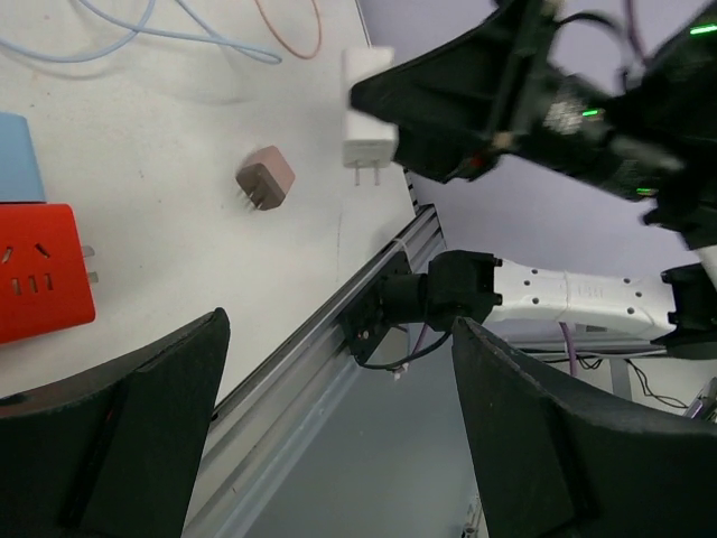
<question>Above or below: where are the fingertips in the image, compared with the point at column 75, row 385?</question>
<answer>Above</answer>
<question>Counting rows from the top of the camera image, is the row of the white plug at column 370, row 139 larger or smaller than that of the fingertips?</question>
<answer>Smaller</answer>
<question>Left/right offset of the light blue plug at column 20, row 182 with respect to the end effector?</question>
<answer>Left: 0.151m</answer>
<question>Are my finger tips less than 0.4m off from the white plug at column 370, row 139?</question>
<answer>Yes</answer>
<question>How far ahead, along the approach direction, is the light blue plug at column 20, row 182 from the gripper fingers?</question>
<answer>0.076m</answer>
